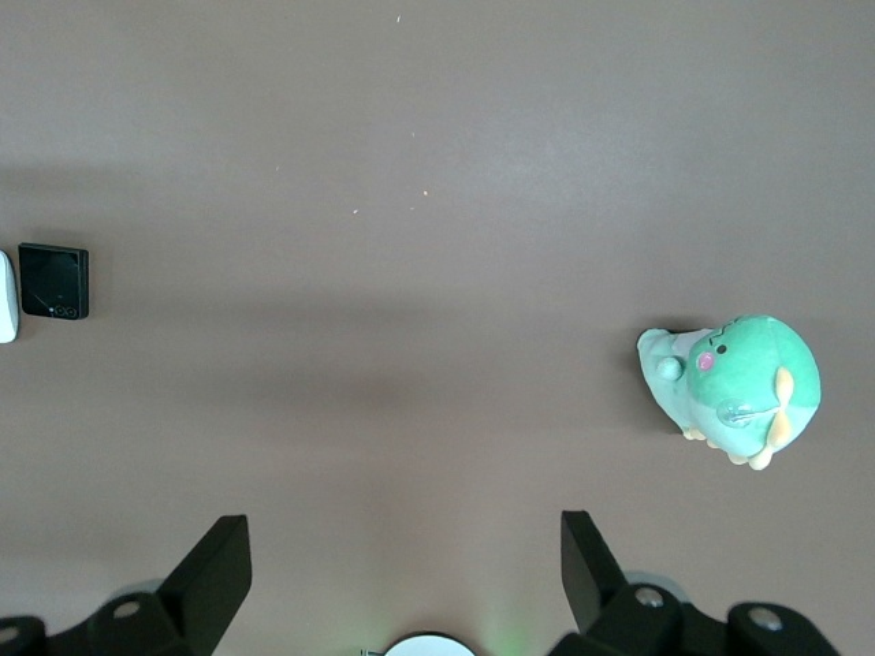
pos of the plush relative to cam, x right, y down, z forward, in centimeters -> (24.6, 4.4, 43.8)
What translation vector, in centimeters, points from the camera to the white mouse? Axes: x right, y down, z forward. -> (-50.2, -5.1, 60.7)
